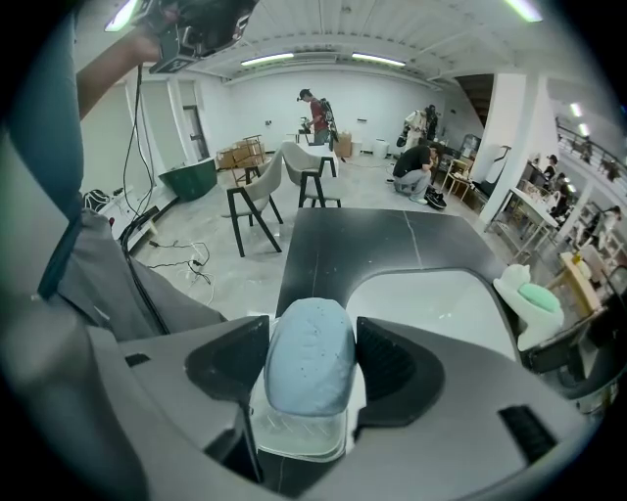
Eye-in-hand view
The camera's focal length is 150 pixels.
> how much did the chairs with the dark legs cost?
i can't tell what they cost from a photo.
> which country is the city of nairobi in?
kenya
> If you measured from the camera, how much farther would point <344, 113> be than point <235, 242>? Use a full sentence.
Point <344, 113> is more remote from the camera than point <235, 242> by 1.99 m.
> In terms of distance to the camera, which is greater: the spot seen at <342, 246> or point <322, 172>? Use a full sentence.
Of the spot seen at <342, 246> and point <322, 172>, the one sitting further away is point <322, 172>.
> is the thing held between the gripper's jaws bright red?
no, it's a light blue-grey colour.
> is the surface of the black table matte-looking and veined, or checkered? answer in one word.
veined
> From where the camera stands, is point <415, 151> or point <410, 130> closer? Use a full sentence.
When point <415, 151> and point <410, 130> are compared by distance to the camera, the closer is point <415, 151>.
